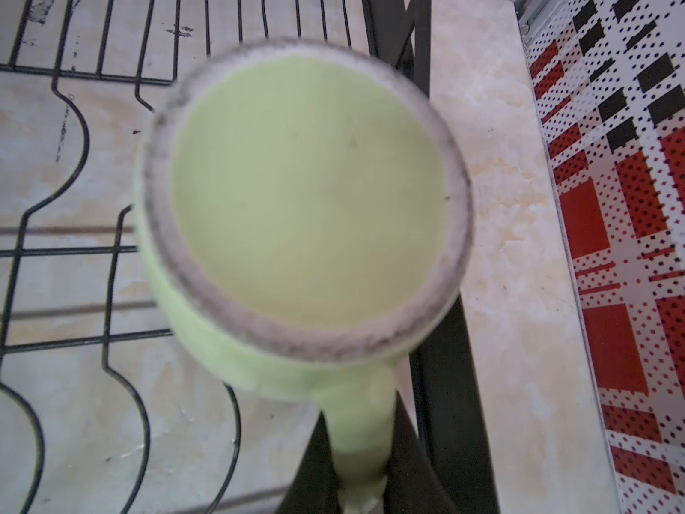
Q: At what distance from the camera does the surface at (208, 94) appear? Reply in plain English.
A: Close to 0.056 m.
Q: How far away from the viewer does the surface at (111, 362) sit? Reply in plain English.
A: About 0.144 m.
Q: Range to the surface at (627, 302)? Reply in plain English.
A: It's roughly 0.236 m from the lens.
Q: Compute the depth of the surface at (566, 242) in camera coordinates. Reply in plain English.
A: 0.291 m.
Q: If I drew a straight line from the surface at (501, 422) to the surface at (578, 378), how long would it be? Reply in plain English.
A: That's roughly 0.072 m.
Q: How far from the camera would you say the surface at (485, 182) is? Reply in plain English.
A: About 0.227 m.
